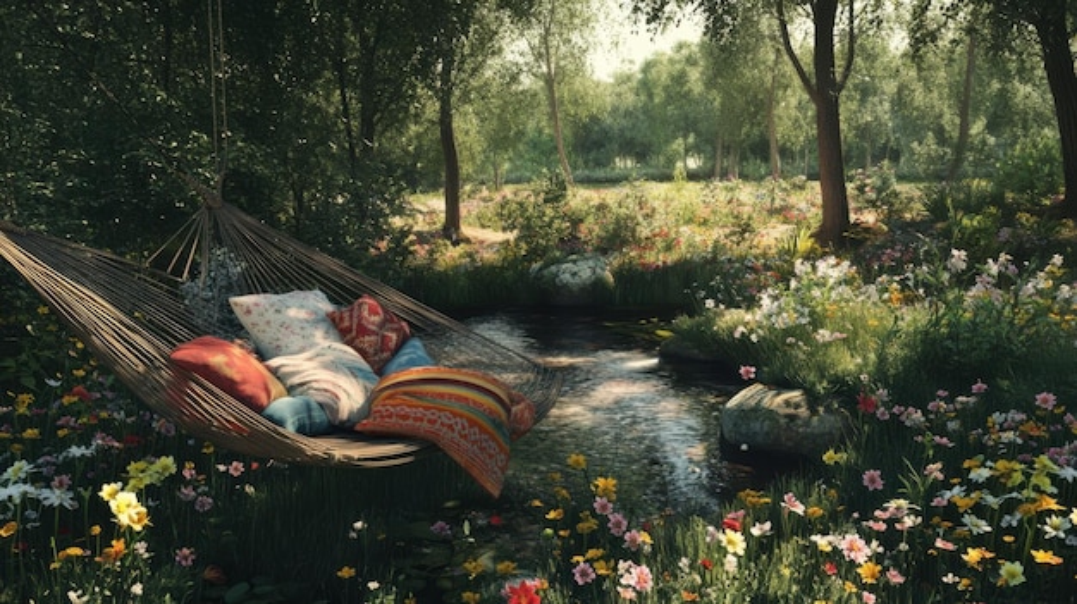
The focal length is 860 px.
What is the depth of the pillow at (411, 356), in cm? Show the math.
Edges: (380, 373), (435, 361)
Actual size ≈ 29.6 cm
Size in the image = √((435 − 380)² + (373 − 361)²) = 56 px
Depth = focal length × actual size ÷ size in the image = 860 × 29.6 ÷ 56 = 454.6 cm
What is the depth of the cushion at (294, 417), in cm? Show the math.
Edges: (272, 401), (333, 430)
Actual size ≈ 28.1 cm
Size in the image = √((333 − 272)² + (430 − 401)²) = 68 px
Depth = focal length × actual size ÷ size in the image = 860 × 28.1 ÷ 68 = 355.4 cm
